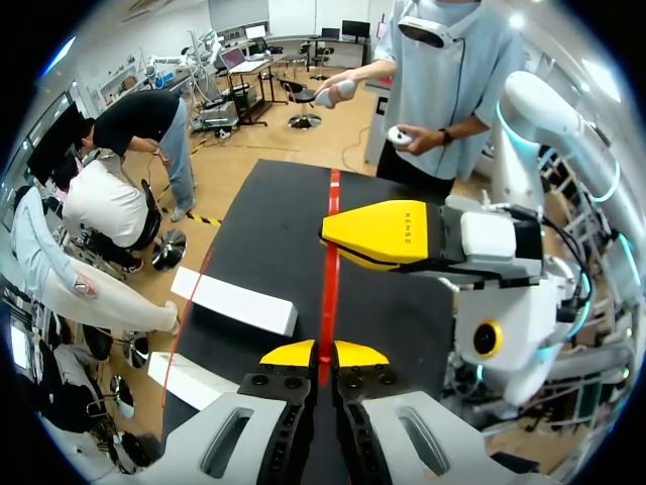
From the lens, point (x=240, y=171) is about 1741 millimetres away.
The depth of point (x=372, y=307) exceeds that of point (x=367, y=250) by 397 millimetres.
The estimated depth of point (x=343, y=117) from the camera is 2189 millimetres.
Depth comparison of point (x=307, y=126) and point (x=198, y=393): the farther is point (x=307, y=126).
